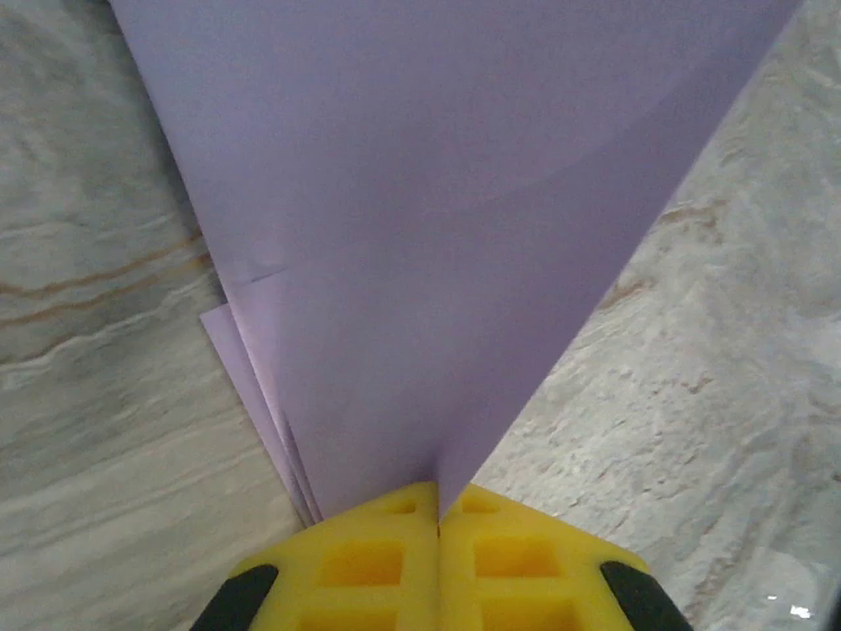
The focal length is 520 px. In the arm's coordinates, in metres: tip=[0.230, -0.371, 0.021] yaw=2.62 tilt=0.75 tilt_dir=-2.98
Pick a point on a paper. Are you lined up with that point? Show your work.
Paper: at (425, 180)
Spot straight below the gripper: (419, 502)
Gap right in the picture: about -0.001 m
Gap up in the picture: about 0.060 m
Picture right, in the arm's axes = (cos(yaw), sin(yaw)) = (cos(2.62), sin(2.62)) = (-0.867, 0.498)
Picture up, in the arm's axes = (-sin(yaw), cos(yaw)) = (-0.498, -0.867)
Move = gap right * picture right + gap up * picture up = -0.001 * (-0.867, 0.498) + 0.060 * (-0.498, -0.867) = (-0.029, -0.053) m
Goal = tip + move = (0.230, -0.371) + (-0.029, -0.053) = (0.201, -0.424) m
Length of the move = sqrt((-0.029)^2 + (-0.053)^2) = 0.060 m
Lined up (within 0.02 m)? 0.060 >= 0.02, so no
